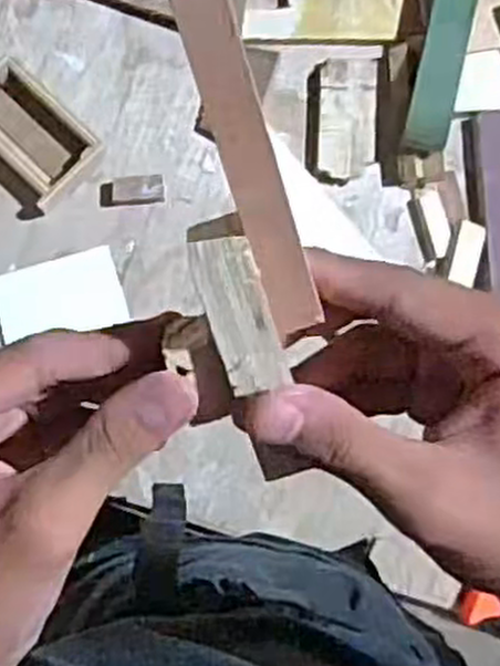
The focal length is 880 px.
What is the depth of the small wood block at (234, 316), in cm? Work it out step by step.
Edges: (212, 237), (265, 393)
Real span ≈ 4.8 cm
Span in the image = √((265 - 212)² + (393 - 237)²) = 165 px
Distance = focal length × real span / span in the image = 880 × 4.8 / 165 = 25.6 cm
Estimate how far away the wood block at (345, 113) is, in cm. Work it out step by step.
Edges: (341, 56), (338, 186)
Real span ≈ 11.4 cm
Span in the image = √((341 - 338)² + (186 - 56)²) = 130 px
Distance = focal length × real span / span in the image = 880 × 11.4 / 130 = 77.2 cm
